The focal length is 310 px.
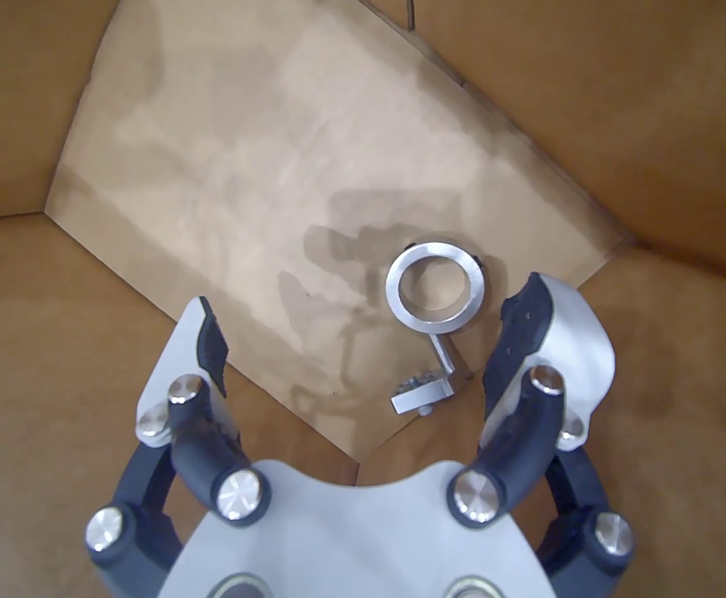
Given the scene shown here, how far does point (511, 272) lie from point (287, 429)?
0.176m

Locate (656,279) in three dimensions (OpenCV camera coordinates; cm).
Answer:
(12.3, -0.8, 11.9)

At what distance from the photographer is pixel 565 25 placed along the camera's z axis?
60mm

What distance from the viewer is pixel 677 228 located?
98 millimetres

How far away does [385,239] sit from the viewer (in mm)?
169

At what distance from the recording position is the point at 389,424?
21.6 cm

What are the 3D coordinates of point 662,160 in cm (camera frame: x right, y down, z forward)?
(8.3, -3.8, 7.5)

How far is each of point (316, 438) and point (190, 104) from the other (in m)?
0.224

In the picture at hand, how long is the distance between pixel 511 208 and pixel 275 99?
0.133 meters

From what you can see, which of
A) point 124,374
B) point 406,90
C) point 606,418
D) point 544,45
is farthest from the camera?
point 124,374

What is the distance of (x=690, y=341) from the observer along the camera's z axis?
0.092 metres

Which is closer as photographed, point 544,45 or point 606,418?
point 544,45

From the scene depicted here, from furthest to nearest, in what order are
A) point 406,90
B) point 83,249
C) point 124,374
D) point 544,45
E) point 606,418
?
point 83,249
point 124,374
point 406,90
point 606,418
point 544,45

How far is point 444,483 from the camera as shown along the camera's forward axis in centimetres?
6.1

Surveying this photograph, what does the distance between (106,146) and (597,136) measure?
0.252 m

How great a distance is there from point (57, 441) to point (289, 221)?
14.8cm

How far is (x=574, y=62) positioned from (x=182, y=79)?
18.4 cm

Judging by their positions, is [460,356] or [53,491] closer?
[53,491]

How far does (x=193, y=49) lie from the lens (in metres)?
0.149

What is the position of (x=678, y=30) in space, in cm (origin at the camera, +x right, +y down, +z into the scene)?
(5.3, -4.5, 4.1)

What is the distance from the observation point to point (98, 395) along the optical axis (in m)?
0.157

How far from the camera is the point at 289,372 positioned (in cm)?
21.6

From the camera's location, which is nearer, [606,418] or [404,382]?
[606,418]
